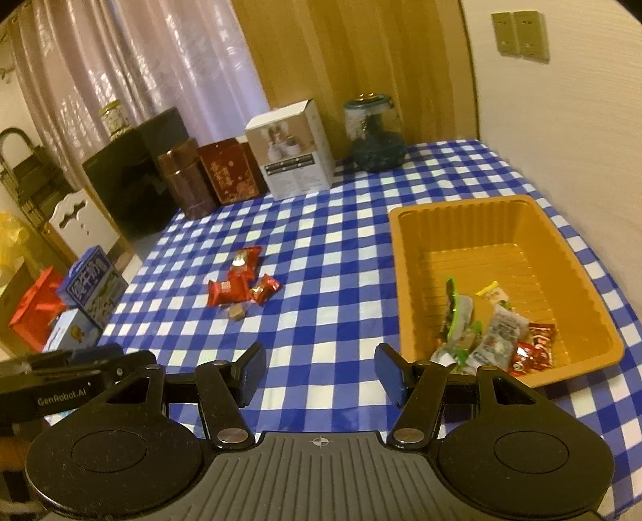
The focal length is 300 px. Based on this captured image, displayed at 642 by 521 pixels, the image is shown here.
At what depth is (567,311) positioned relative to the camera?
0.24 meters

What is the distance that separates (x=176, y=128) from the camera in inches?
35.68

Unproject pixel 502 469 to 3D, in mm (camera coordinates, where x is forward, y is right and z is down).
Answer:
(41, 36, 37)

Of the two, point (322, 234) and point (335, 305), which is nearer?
point (335, 305)

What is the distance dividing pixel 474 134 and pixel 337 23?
44.0cm

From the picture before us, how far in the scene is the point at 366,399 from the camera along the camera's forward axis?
0.28 m

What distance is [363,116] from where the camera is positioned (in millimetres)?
538

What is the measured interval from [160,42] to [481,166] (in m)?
1.65

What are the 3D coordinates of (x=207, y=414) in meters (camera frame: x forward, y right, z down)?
(0.064, -0.027, 0.033)

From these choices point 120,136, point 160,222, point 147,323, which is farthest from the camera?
point 160,222

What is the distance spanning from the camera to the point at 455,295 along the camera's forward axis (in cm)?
29.4

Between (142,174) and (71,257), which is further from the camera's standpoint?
(71,257)

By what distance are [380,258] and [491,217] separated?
0.17 metres

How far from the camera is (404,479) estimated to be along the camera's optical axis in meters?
0.04

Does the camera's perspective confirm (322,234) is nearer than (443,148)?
Yes

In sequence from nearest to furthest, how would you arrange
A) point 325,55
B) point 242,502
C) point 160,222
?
point 242,502 < point 325,55 < point 160,222

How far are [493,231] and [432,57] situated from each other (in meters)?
0.47

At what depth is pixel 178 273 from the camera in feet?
1.80

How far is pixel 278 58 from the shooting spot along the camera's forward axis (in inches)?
21.39

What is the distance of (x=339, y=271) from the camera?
43.3 cm

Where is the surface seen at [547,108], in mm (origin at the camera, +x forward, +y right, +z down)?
(321, 372, -277)

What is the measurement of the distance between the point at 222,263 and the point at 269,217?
0.486 feet

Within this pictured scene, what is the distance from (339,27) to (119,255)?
5.314 ft
